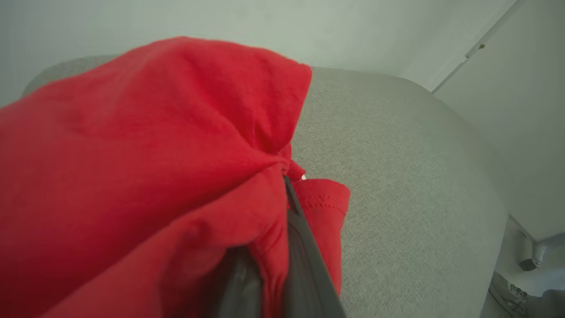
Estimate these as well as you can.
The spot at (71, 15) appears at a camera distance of 23.9 centimeters.
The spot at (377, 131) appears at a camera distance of 34.2 centimeters.
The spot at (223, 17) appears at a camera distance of 35.6 centimeters.
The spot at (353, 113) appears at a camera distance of 34.2 centimeters.
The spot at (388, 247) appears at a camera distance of 20.6 centimeters.
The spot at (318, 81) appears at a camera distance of 35.2 centimeters.
